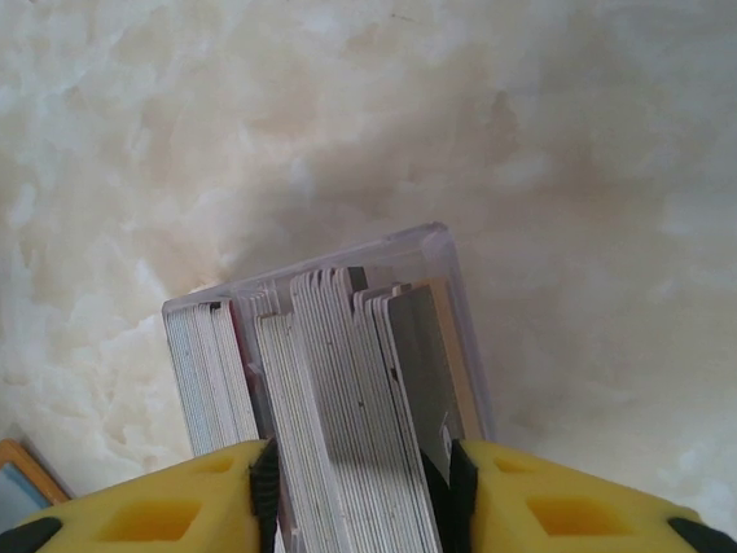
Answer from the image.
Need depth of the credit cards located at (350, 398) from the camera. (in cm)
around 9.6 centimeters
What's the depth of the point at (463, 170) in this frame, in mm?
around 169 millimeters
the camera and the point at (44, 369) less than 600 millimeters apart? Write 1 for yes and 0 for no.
1
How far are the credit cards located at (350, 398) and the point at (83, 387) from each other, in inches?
around 7.9 inches
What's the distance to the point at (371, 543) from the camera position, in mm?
around 101 millimeters
